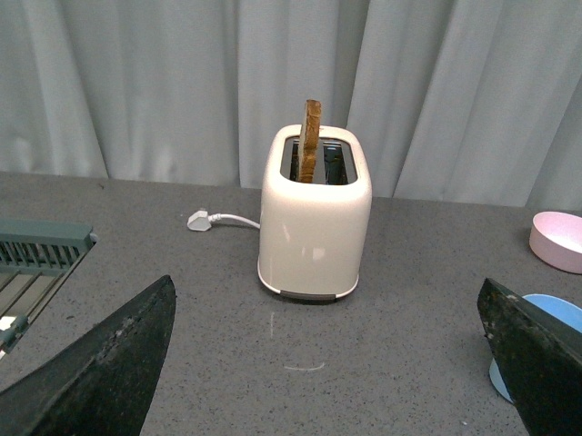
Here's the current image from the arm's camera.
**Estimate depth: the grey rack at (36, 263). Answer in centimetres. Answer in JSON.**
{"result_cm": 59.0}

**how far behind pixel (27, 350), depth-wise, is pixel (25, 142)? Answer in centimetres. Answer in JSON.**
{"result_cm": 32.2}

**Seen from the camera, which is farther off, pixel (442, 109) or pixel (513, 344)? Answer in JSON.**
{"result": "pixel (442, 109)"}

